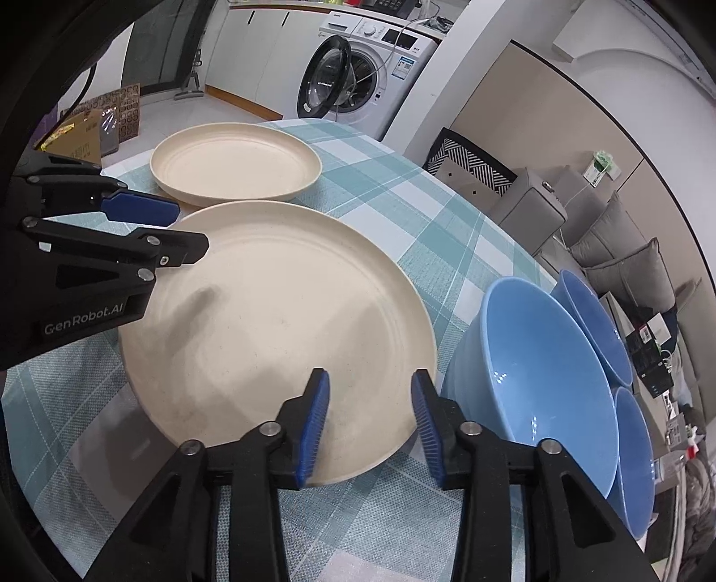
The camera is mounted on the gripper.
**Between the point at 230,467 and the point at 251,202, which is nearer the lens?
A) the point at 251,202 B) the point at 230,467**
B)

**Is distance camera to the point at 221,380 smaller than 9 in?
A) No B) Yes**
B)

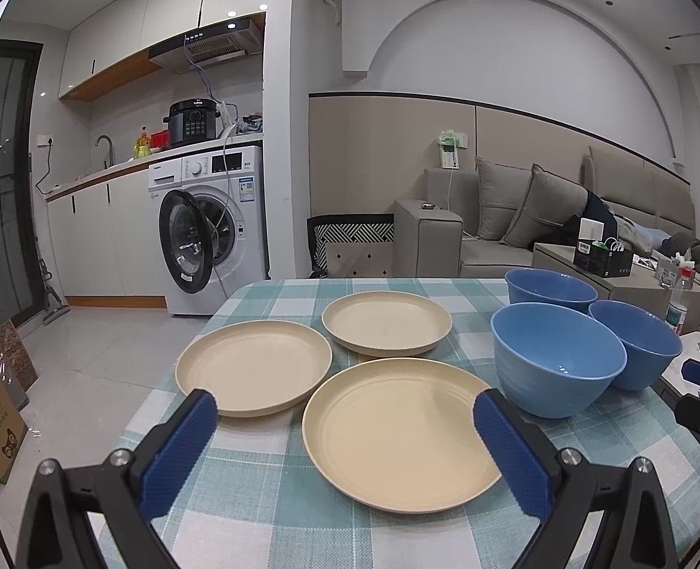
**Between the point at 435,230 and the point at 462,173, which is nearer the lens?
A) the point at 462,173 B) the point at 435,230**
B)

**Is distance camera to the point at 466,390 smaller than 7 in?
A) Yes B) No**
B)

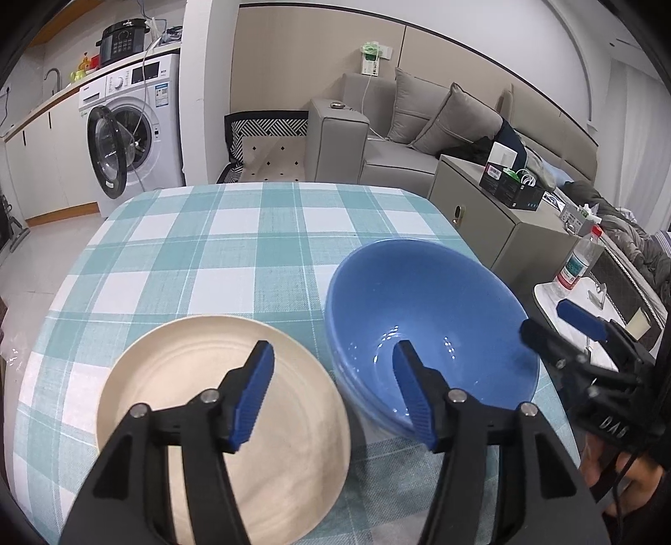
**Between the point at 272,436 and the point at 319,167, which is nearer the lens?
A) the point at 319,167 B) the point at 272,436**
B)

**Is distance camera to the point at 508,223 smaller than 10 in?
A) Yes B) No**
B)

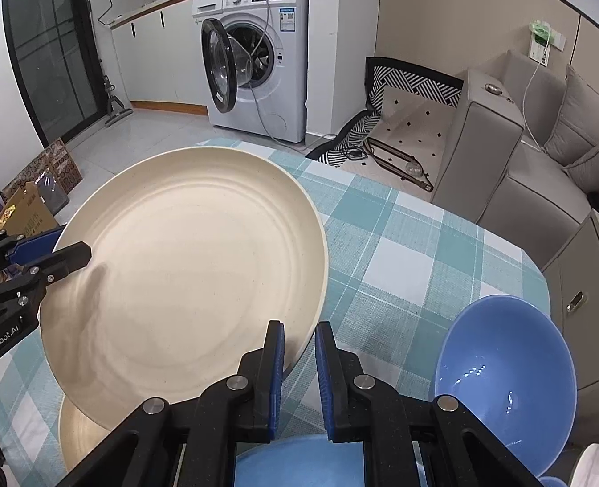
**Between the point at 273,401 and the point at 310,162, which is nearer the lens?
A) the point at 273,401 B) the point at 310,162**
A)

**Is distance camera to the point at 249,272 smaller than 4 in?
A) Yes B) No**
B)

